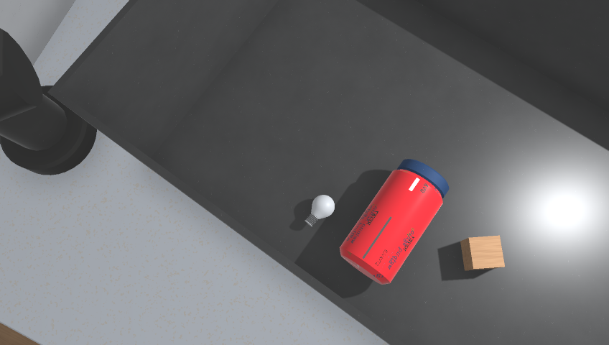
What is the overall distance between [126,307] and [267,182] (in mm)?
225

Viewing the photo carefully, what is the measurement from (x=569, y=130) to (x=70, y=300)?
64.9 centimetres

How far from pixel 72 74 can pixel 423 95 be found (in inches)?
16.23

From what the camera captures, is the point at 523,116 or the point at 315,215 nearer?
the point at 315,215

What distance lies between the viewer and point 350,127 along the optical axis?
2.037ft

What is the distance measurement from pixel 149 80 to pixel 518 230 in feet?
1.504

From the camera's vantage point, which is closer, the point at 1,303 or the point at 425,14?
the point at 1,303

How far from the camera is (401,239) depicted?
0.520m

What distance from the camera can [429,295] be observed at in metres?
0.565

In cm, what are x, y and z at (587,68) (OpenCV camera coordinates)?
(33.4, -12.2, 57.1)

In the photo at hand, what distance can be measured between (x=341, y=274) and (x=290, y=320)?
0.264 ft

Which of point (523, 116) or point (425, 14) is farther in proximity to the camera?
point (425, 14)

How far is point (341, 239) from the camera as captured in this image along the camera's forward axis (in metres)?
0.586

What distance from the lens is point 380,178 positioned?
60.3cm

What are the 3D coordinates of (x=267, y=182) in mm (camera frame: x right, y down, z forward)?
(-46, 13, 607)

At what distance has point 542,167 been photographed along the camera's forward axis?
598 mm

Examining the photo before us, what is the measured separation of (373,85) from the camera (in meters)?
0.634

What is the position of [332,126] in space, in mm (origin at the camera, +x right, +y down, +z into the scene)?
(35, -59, 622)

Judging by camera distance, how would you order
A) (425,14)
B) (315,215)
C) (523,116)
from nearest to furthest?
(315,215) < (523,116) < (425,14)

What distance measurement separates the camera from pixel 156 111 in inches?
22.32

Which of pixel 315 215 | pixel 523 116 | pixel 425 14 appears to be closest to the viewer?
pixel 315 215

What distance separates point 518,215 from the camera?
0.585m

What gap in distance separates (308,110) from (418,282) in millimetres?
253
